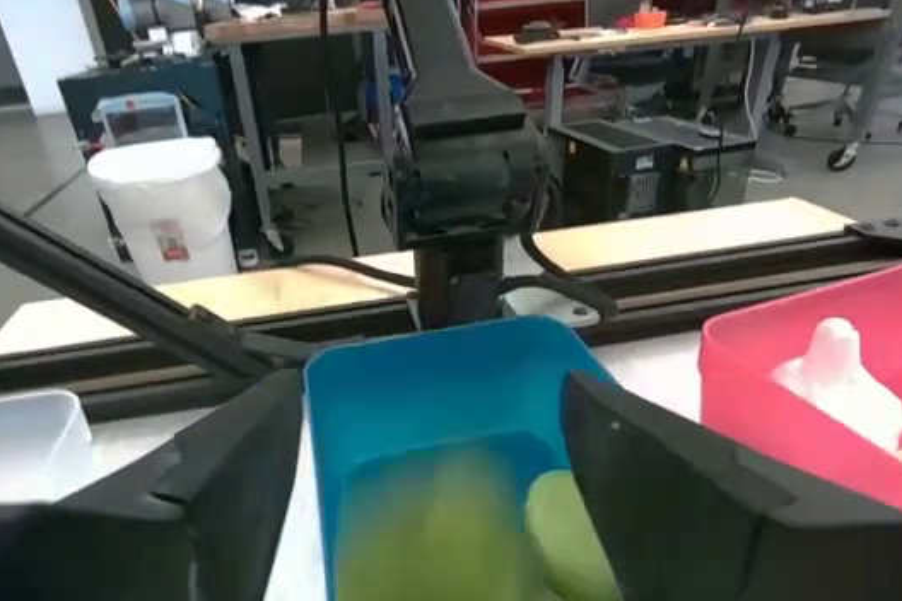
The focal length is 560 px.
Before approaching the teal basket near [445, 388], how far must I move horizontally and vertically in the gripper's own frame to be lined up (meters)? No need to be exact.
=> Right by 0.02 meters, down by 0.08 meters
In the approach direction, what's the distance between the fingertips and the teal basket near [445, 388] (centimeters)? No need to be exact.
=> Approx. 15 centimeters
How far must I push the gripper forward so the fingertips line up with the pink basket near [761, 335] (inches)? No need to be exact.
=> Approx. 5 inches
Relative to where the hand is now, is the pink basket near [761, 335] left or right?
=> Right
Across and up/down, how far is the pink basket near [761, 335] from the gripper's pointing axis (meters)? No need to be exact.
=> Right by 0.17 meters, down by 0.05 meters
